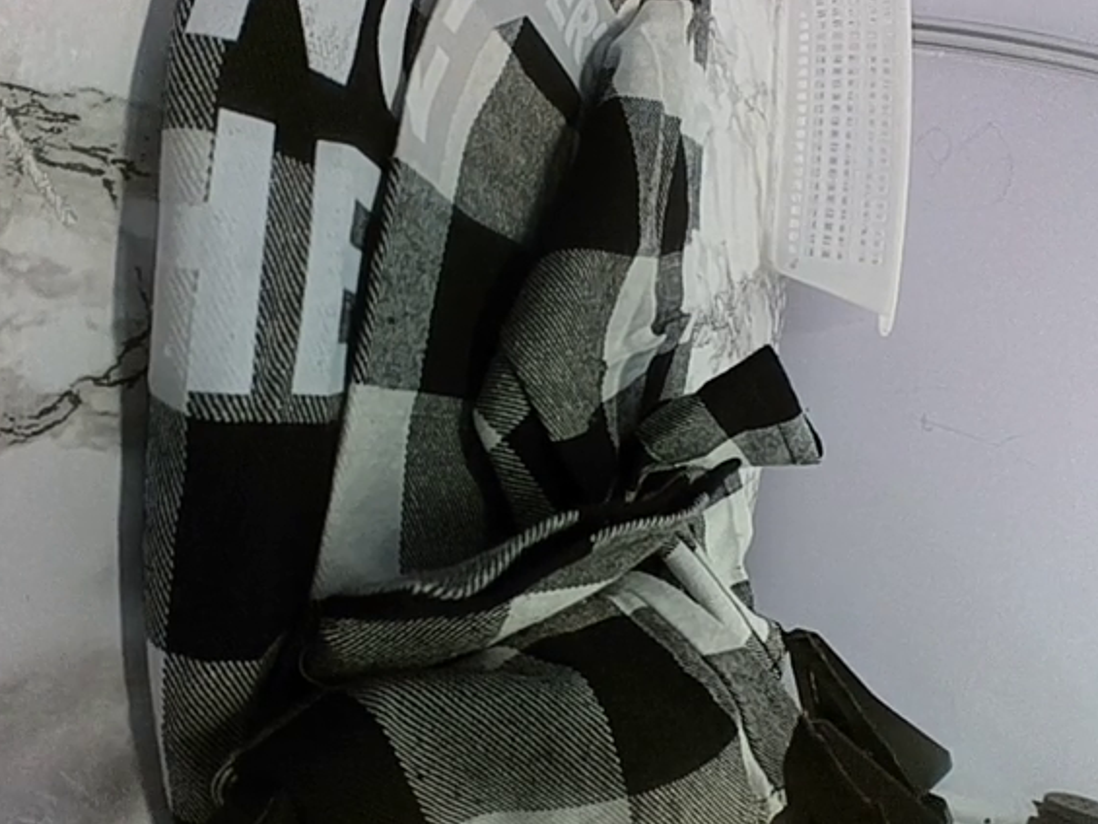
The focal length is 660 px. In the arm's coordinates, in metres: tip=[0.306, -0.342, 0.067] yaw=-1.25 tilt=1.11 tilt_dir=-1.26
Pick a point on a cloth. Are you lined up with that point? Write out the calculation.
Cloth: pixel (492, 585)
Spot straight below the gripper: (498, 739)
Gap right in the picture ≈ 0.022 m
Gap up in the picture ≈ 0.013 m
Picture right, in the arm's axes = (cos(yaw), sin(yaw)) = (cos(-1.25), sin(-1.25)) = (0.315, -0.949)
Picture up, in the arm's axes = (-sin(yaw), cos(yaw)) = (0.949, 0.315)
Move = gap right × picture right + gap up × picture up = 0.022 × (0.315, -0.949) + 0.013 × (0.949, 0.315) = (0.019, -0.017) m
Target = tip + move = (0.306, -0.342) + (0.019, -0.017) = (0.325, -0.359) m
Distance to move = √(0.019² + (-0.017)²) = 0.025 m
Lined up (within 0.02 m)? 0.025 ≥ 0.02, so no
